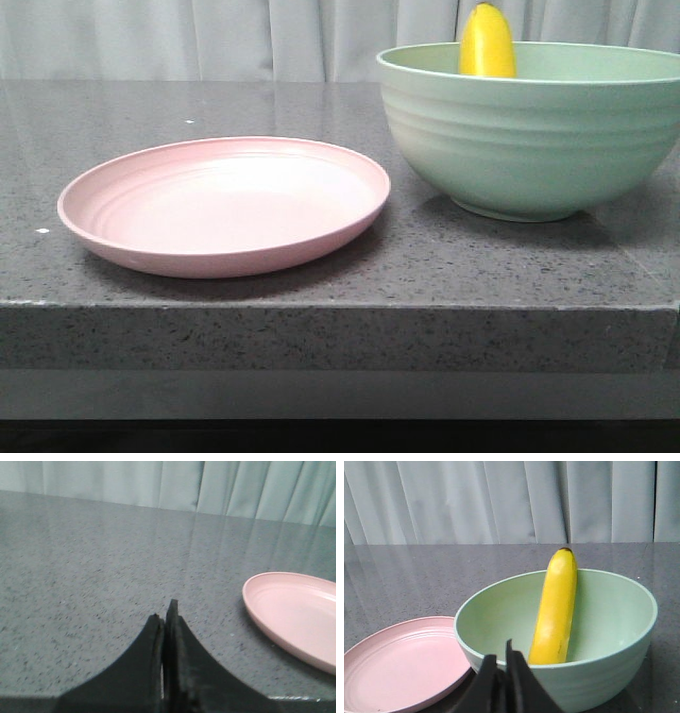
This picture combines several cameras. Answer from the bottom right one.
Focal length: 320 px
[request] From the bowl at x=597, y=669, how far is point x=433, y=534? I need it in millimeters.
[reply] ~868 mm
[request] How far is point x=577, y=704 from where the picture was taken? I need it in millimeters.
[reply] ~275 mm
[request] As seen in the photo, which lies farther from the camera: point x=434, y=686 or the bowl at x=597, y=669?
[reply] point x=434, y=686
